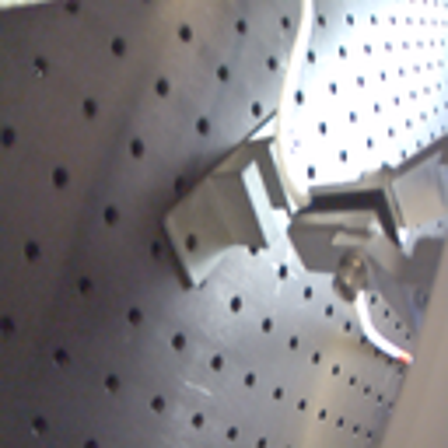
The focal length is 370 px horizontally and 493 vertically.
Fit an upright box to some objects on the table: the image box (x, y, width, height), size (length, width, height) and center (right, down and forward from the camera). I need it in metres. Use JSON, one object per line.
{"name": "metal bracket", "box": [164, 140, 126, 147], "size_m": [0.070, 0.039, 0.028], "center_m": [0.009, -0.006, 0.170]}

